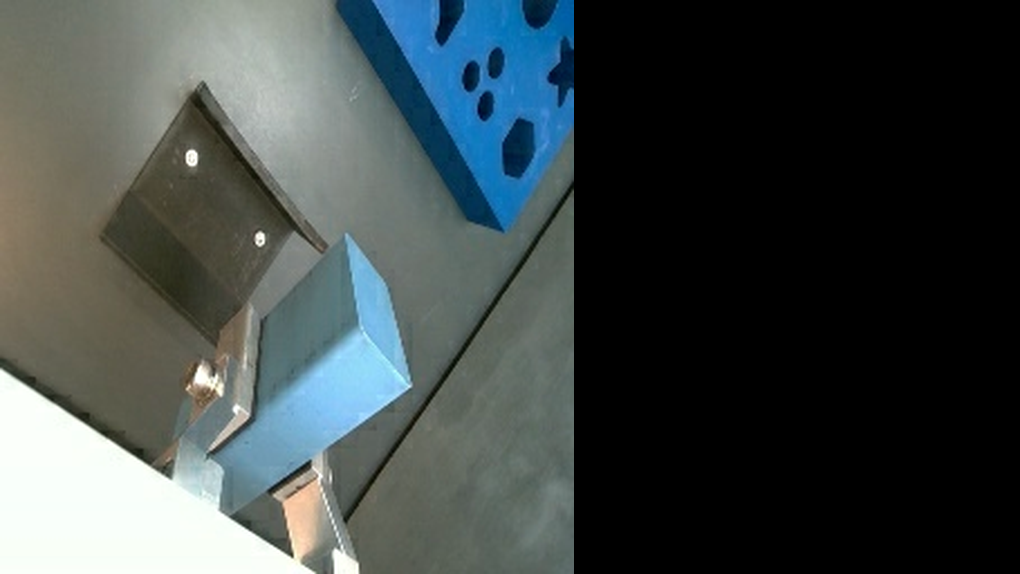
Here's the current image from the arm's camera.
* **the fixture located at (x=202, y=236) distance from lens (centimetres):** 30
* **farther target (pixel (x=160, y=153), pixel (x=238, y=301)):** pixel (x=238, y=301)
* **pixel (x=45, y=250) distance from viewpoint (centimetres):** 27
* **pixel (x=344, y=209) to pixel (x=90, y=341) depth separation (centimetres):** 5
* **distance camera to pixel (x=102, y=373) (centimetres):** 30
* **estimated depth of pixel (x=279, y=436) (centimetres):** 12
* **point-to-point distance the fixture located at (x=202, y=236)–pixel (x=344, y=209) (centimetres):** 14
